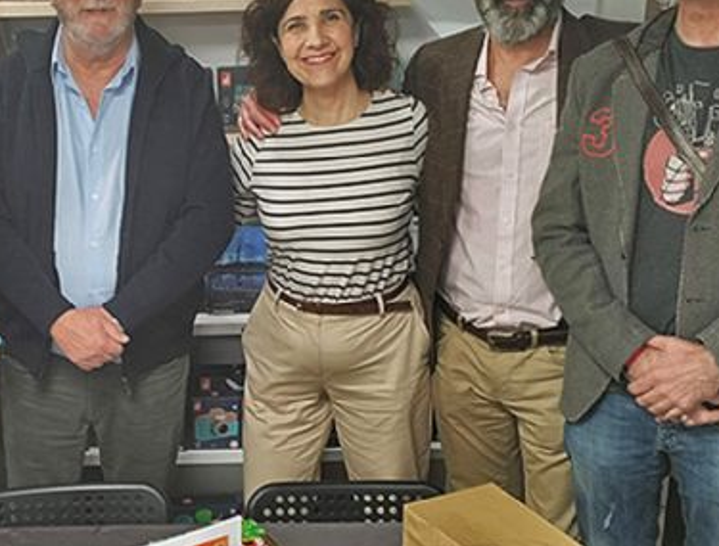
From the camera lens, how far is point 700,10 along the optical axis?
1817 millimetres

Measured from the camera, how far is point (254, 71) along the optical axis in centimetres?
219

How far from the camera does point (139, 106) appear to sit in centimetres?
219

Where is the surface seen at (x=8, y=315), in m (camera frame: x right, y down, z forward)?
(-0.77, 0.09, 2.23)

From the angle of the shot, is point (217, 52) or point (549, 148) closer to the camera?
point (549, 148)

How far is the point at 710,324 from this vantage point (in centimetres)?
179

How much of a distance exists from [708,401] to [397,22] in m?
1.23

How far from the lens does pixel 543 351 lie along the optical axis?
220 centimetres

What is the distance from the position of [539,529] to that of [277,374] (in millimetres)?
862

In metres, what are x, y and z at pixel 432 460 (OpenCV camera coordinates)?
(0.20, 0.51, 2.83)

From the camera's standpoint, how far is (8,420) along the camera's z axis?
2.31 metres

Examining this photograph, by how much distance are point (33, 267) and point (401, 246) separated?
2.60 ft

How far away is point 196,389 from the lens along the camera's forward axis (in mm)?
2727

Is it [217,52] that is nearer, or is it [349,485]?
[349,485]

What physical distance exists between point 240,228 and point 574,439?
1014mm

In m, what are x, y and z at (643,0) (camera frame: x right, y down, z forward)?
(0.72, -0.69, 2.68)

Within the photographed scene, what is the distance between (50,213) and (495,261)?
37.8 inches

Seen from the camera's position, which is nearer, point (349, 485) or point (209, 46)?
point (349, 485)

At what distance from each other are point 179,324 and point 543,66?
3.17 ft

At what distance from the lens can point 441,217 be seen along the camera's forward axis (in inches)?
87.1

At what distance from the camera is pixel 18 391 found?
2292 millimetres
